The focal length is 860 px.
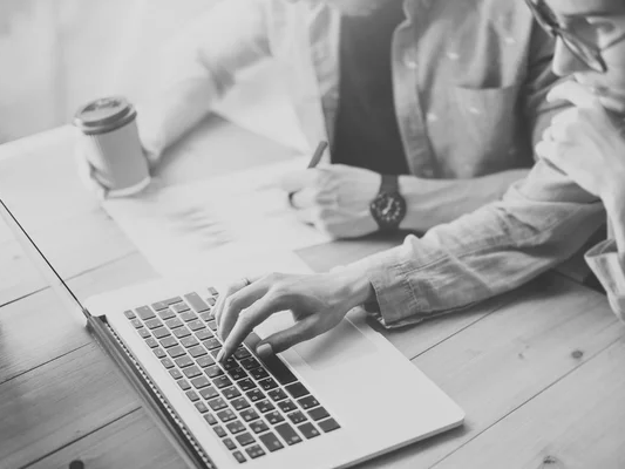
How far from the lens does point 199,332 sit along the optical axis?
2.86ft

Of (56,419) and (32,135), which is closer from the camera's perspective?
(56,419)

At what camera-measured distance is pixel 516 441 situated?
0.74m

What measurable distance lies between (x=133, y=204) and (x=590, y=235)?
588 mm

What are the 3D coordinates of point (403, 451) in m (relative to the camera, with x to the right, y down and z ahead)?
(0.08, 0.19, 0.73)

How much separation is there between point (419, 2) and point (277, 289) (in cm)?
47

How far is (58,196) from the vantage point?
118 centimetres

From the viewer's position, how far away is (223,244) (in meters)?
1.06

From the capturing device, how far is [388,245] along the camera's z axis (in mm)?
1061

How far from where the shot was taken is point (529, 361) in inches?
33.1

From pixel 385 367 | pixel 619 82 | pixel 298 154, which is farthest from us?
pixel 298 154

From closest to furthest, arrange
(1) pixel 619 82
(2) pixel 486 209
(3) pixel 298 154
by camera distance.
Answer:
1. (1) pixel 619 82
2. (2) pixel 486 209
3. (3) pixel 298 154

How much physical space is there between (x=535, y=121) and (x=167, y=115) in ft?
1.77

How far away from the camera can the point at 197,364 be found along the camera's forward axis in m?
0.83

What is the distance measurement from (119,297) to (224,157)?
358 mm

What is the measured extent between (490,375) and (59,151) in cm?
77

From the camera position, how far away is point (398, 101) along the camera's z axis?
116 cm

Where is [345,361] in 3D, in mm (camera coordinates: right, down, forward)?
(32, 124, 835)

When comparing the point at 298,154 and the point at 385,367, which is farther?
the point at 298,154

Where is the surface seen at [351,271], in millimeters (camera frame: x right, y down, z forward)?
(42, 40, 925)

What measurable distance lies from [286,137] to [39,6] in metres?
0.52

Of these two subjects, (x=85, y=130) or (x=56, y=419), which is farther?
(x=85, y=130)

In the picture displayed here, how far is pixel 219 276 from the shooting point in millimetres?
976
